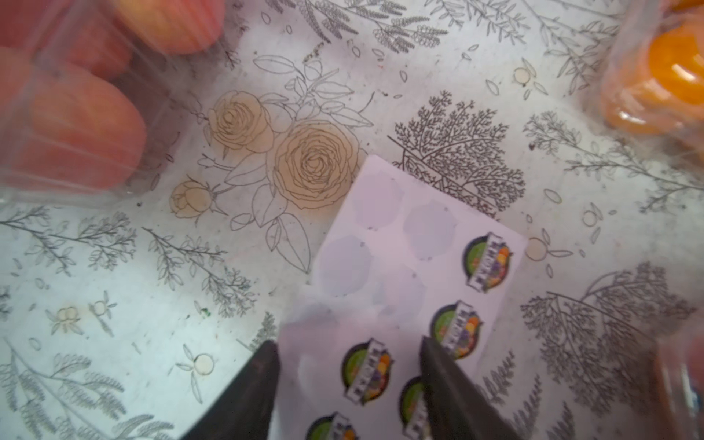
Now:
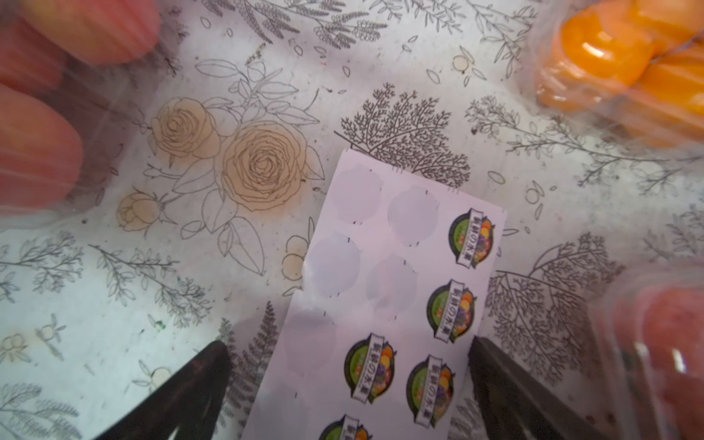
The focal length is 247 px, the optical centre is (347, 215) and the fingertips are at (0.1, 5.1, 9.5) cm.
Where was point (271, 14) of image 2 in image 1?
[330, 13]
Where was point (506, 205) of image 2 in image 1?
[560, 227]
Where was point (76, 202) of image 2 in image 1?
[132, 185]
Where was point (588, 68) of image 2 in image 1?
[675, 91]
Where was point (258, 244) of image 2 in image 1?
[305, 242]
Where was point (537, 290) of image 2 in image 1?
[588, 316]
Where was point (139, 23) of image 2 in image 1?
[210, 16]
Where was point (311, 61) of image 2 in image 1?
[368, 63]
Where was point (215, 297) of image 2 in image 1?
[260, 291]
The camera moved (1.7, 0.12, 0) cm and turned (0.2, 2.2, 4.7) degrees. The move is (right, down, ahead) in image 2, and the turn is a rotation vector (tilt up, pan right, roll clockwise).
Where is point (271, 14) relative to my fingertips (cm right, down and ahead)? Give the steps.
Match in image 1: (330, 13)
Lens distortion: small
Corrected for the turn = (330, 13) rotated by (-0.2, -2.2, -4.7) degrees = (304, 16)
Parallax in x = 304 − 271 = 33 px
Pixels from centre = 304 − 347 = -43 px
Depth = (focal length × move right − pixels from centre × move ahead) ÷ parallax = (247 × 1.7 − (-43) × 0) ÷ 33 = (419.9 − 0) ÷ 33 = 419.9 ÷ 33 = 12.7 cm
Right of the camera ≈ -3.9 cm
Down from the camera ≈ -9.7 cm
Offset = (right, down, depth) − fingertips = (-3.9, -9.7, 12.7) − (0.1, 5.1, 9.5) = (-4.0, -14.8, 3.2) cm
Between the fingers? no
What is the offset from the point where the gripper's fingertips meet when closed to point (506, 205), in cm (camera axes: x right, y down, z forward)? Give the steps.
Match in image 1: (560, 227)
Lens distortion: small
Corrected for the turn = (560, 227) rotated by (-0.2, -2.2, -4.7) degrees = (544, 211)
Parallax in x = 544 − 506 = 38 px
Pixels from centre = 544 − 347 = 197 px
Depth = (focal length × move right − pixels from centre × move ahead) ÷ parallax = (247 × 1.7 − 197 × 0) ÷ 38 = (419.9 − 0) ÷ 38 = 419.9 ÷ 38 = 11.0 cm
Right of the camera = (x − centre x) × depth ÷ focal length = (506 − 347) × 11.0 ÷ 247 = 7.1 cm
Down from the camera = (y − centre y) × depth ÷ focal length = (205 − 215) × 11.0 ÷ 247 = -0.4 cm
Offset = (right, down, depth) − fingertips = (7.1, -0.4, 11.0) − (0.1, 5.1, 9.5) = (7.0, -5.5, 1.5) cm
Between the fingers? no
